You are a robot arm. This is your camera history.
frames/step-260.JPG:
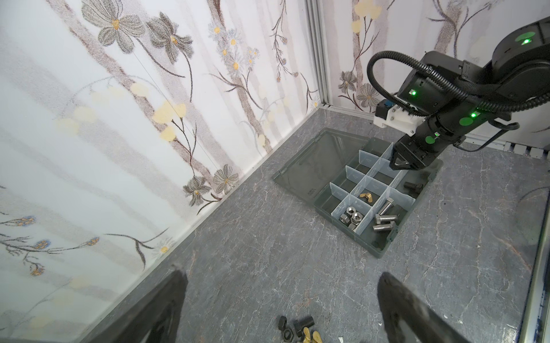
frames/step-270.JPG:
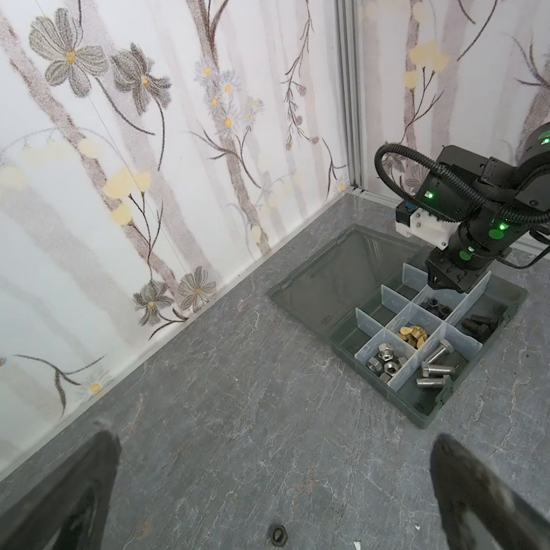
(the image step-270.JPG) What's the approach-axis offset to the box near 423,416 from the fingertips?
Along the gripper's pointing direction, the box near 423,416 lies ahead of the fingertips by 24.5 centimetres.
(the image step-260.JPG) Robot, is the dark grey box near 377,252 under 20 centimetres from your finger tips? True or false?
false
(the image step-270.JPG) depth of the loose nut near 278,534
The loose nut near 278,534 is at a depth of 41.8 centimetres.
